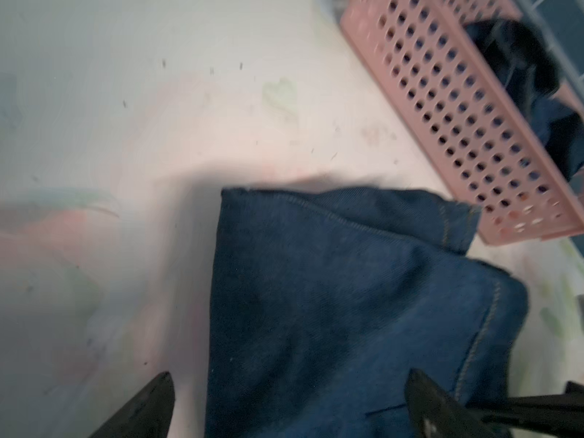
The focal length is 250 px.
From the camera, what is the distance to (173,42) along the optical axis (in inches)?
7.92

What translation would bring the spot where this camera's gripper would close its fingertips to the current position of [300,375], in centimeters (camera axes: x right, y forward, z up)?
(0.7, 3.8, -2.2)

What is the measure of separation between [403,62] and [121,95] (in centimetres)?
27.1

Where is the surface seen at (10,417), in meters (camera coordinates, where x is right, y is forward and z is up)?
(-0.120, 0.096, -0.078)

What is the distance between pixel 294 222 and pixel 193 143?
3.67 inches

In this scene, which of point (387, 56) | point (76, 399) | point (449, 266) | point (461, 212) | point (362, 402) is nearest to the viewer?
point (76, 399)

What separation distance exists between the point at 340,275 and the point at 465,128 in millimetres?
222

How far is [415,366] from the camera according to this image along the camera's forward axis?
0.533 ft

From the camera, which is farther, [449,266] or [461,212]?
[461,212]

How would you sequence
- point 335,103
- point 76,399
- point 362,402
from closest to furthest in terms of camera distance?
point 76,399, point 362,402, point 335,103

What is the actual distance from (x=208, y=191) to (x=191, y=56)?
0.362 feet

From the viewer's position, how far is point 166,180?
0.526ft

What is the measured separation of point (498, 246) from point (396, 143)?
16.7cm

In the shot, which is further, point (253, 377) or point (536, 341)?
point (536, 341)

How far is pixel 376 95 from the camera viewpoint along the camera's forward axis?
30.3 cm

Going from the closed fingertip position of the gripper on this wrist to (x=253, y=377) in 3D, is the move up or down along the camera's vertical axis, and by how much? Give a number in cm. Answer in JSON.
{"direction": "down", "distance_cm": 2.0}

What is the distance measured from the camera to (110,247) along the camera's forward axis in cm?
13.4

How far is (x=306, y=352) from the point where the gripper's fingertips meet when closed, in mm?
47

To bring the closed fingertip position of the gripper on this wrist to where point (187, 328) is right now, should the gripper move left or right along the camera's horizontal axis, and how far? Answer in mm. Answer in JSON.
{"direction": "left", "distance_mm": 57}

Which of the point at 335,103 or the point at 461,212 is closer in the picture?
the point at 461,212

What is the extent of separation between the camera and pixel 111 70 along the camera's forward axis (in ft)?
0.560

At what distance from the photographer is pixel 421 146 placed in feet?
0.996

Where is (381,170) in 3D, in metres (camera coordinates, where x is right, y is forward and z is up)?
(0.093, 0.261, 0.046)

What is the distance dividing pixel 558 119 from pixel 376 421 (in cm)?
46.0

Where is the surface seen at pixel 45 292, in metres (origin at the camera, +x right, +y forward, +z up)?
(-0.121, 0.115, -0.034)

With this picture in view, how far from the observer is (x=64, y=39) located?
0.539ft

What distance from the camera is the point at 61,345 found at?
0.111m
